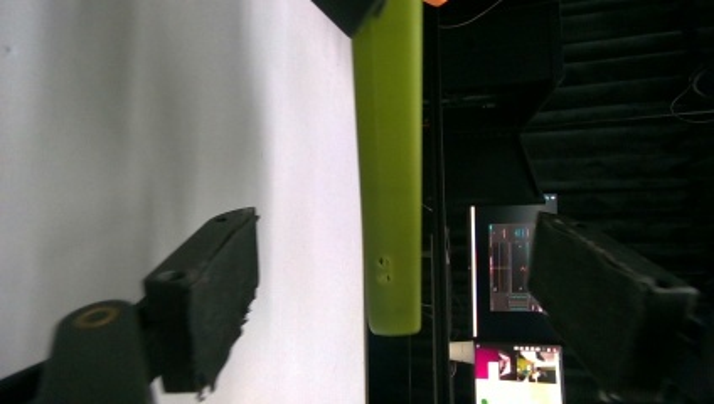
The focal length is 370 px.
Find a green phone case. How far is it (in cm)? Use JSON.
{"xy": [388, 46], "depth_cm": 9.9}
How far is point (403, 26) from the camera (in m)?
0.097
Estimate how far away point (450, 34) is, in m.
1.451
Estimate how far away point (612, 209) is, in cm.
198.5
